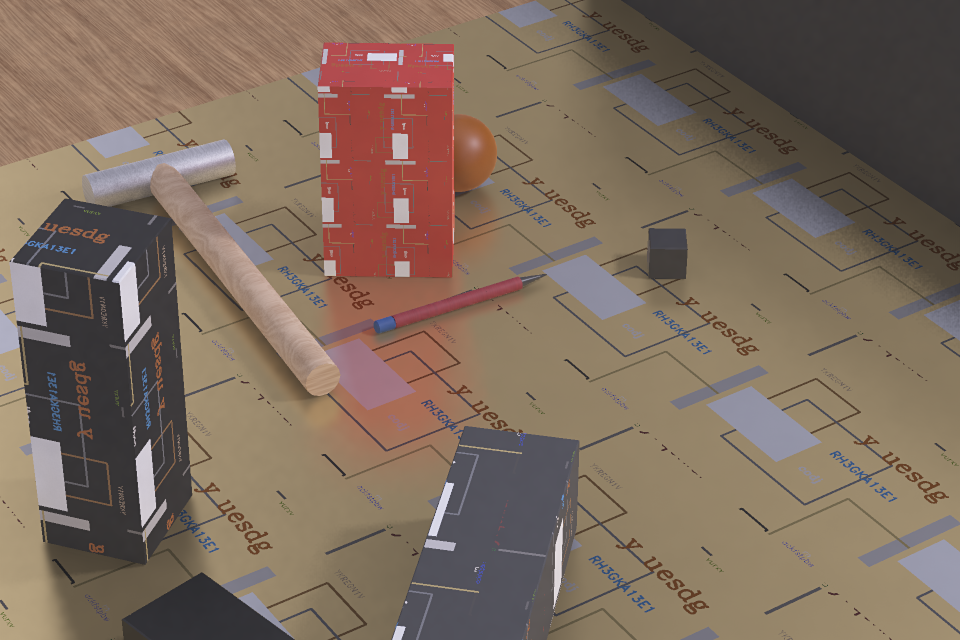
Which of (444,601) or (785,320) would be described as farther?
(785,320)

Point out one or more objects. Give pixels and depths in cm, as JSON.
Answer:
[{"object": "cube", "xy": [667, 253], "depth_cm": 177.8}, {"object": "box", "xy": [103, 378], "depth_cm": 146.2}]

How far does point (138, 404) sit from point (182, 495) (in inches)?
4.46

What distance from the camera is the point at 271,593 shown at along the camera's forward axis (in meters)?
1.516

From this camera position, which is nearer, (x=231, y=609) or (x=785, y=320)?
(x=231, y=609)

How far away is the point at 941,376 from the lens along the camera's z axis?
5.570 feet

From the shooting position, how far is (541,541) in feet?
4.751

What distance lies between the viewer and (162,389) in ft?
4.952

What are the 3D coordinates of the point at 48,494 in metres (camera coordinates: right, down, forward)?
(-0.257, 0.104, 1.528)

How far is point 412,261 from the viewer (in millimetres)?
1783

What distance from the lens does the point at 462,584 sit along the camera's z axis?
4.650ft

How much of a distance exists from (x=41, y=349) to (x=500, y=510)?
0.278 meters

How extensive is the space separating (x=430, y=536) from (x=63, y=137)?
230.2 centimetres

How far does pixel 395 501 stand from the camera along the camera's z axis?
1.587m

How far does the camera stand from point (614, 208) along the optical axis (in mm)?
1866

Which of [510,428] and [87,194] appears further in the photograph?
[87,194]

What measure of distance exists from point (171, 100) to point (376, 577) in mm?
2292

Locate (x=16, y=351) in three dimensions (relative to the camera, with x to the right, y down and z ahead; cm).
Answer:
(-31.1, 2.1, 171.6)
